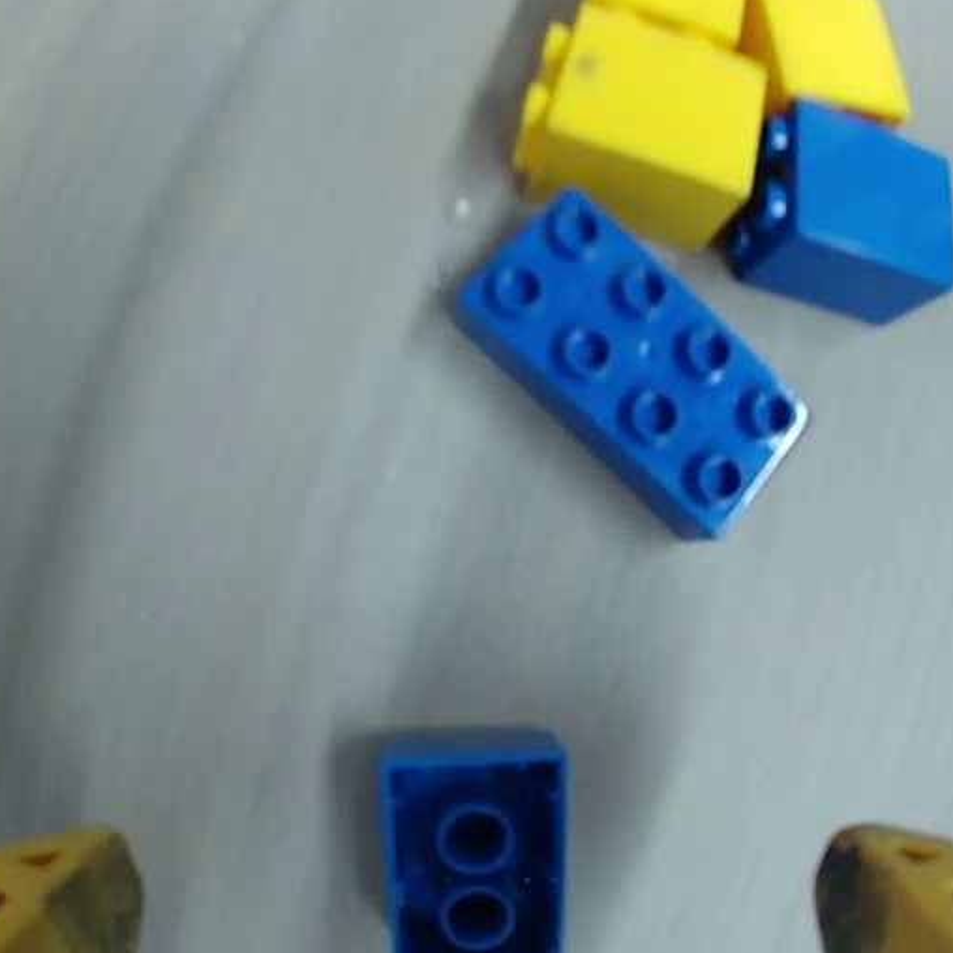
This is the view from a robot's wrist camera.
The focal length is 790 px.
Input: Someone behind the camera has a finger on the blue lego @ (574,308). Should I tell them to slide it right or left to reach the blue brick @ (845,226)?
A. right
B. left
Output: A.
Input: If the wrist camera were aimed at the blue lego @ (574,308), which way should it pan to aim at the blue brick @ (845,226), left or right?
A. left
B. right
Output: B.
